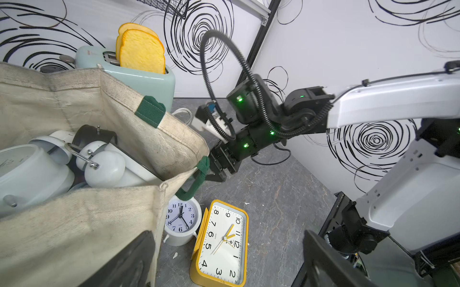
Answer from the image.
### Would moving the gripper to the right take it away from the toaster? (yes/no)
Yes

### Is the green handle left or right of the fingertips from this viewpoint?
Left

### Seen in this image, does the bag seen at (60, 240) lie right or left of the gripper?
Left

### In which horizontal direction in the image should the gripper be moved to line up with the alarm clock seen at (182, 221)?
Left

